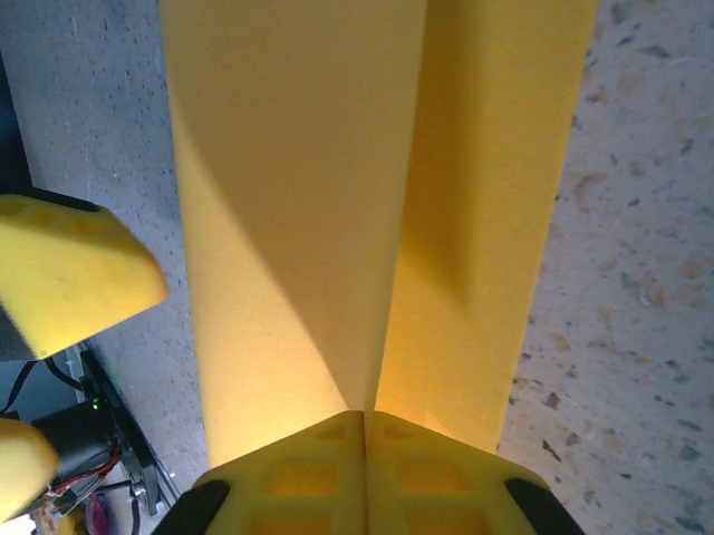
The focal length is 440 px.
the spot at 58,502 or the spot at 637,450 nearer camera ... the spot at 637,450
more distant: the spot at 484,135 or the spot at 131,323 ... the spot at 131,323
distance camera to the spot at 383,474 ... 6.5 cm
the spot at 165,397 z-depth ... 28.1 cm
depth reading for the spot at 154,280 ... 13.9 cm
